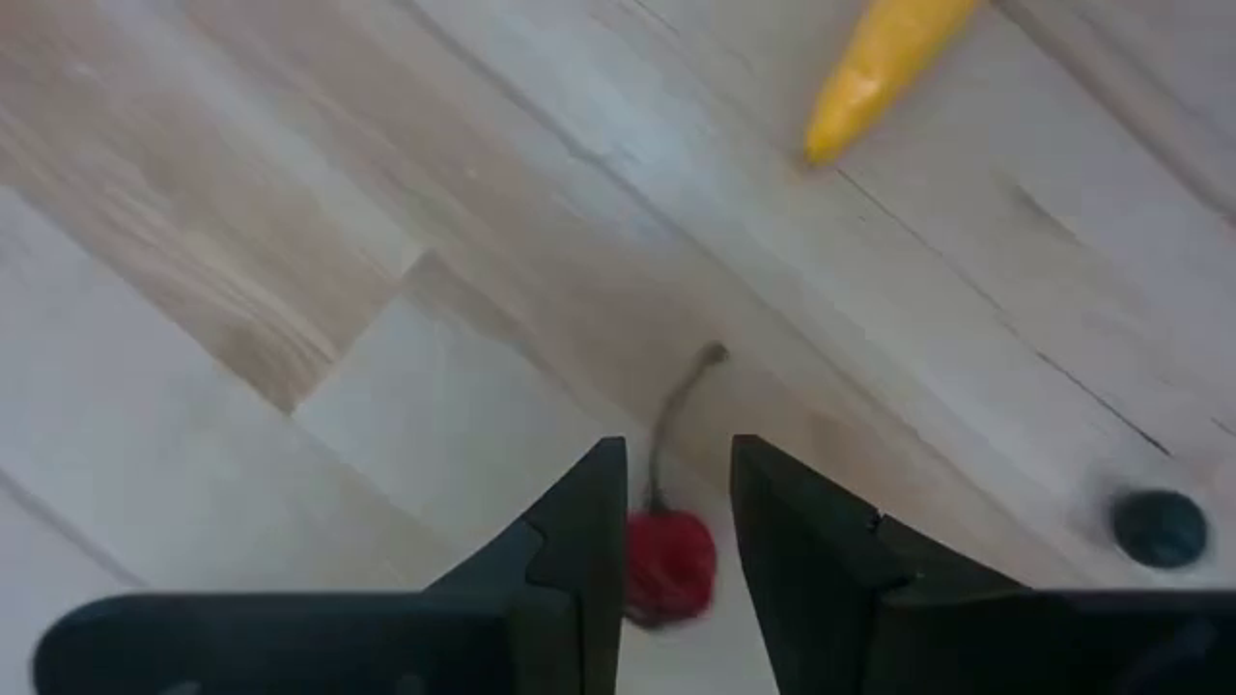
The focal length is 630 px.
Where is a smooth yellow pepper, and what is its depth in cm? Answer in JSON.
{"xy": [887, 62], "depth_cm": 11.4}
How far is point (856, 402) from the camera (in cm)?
12.6
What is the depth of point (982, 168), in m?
0.126
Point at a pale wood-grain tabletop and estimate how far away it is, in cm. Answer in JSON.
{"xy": [230, 290], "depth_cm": 12.2}
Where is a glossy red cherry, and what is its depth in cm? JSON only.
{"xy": [669, 566], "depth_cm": 11.6}
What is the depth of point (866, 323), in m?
0.126
